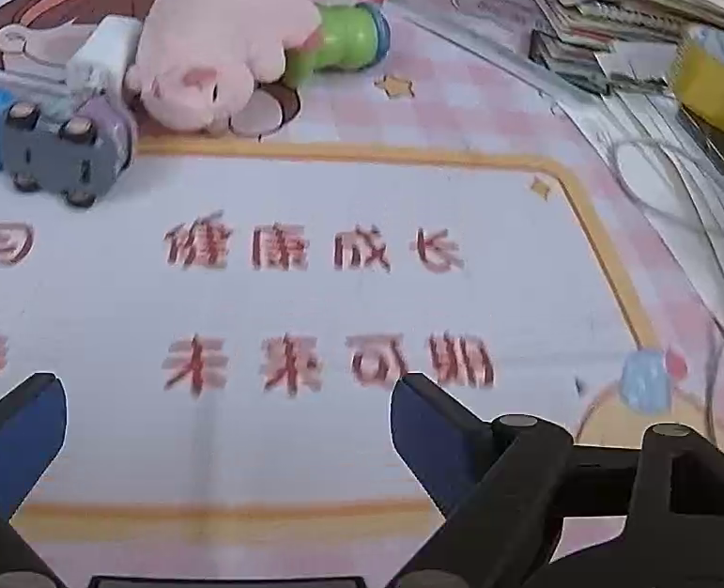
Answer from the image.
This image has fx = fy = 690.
<question>Find the depth of the point at (x=212, y=31).</question>
<answer>Measured from the camera, the point at (x=212, y=31) is 0.328 m away.</answer>
<question>Work out how far the point at (x=718, y=417) is from the camera's viewpoint.</question>
<answer>From the viewpoint of this photo, the point at (x=718, y=417) is 0.314 m away.</answer>
<question>How far into the scene is the point at (x=38, y=269), counting from the camera?</question>
<answer>Relative to the camera, the point at (x=38, y=269) sits at a depth of 0.286 m.</answer>
<question>distance from the point at (x=343, y=120) to the point at (x=527, y=288)?</question>
<answer>As the crow flies, the point at (x=343, y=120) to the point at (x=527, y=288) is 0.148 m.</answer>
<question>Which is nearer to us in this shot, the point at (x=527, y=288) or the point at (x=76, y=118)?</question>
<answer>In the comparison between the point at (x=527, y=288) and the point at (x=76, y=118), the closer to the camera is the point at (x=76, y=118).</answer>
